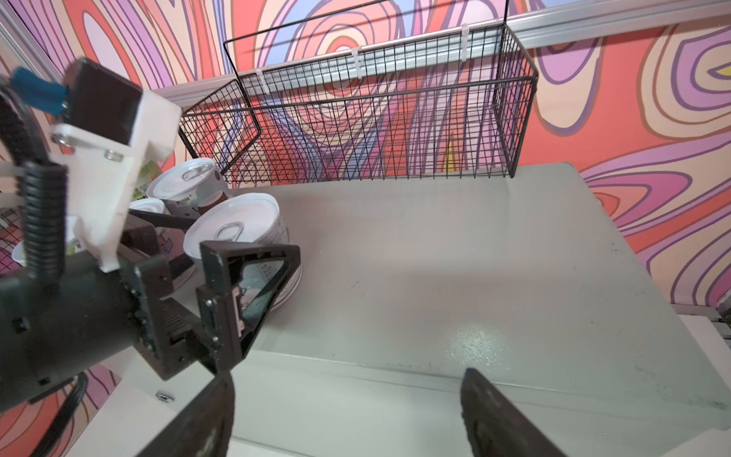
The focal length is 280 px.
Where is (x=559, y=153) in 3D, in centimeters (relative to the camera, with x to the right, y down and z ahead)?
(28.7, -10.5, 43.8)

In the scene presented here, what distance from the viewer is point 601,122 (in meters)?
0.404

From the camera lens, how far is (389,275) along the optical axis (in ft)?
0.734

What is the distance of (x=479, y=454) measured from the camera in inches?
3.40

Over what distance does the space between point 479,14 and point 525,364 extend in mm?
377

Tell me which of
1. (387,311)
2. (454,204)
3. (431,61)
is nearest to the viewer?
(387,311)

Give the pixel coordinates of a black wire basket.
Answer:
(374,122)

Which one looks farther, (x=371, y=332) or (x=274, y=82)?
(x=274, y=82)

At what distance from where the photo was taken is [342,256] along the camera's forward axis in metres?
0.247

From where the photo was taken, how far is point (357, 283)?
8.76 inches

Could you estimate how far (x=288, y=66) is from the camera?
15.20 inches

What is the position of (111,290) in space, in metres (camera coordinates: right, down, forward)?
(-0.131, 0.030, 0.131)

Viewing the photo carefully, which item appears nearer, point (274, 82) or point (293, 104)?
point (293, 104)

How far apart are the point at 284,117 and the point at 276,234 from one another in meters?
0.351

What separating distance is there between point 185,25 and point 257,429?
0.588m

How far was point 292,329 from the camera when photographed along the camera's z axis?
0.659 feet

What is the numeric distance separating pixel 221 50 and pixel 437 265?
0.472 metres

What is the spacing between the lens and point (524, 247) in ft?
0.729
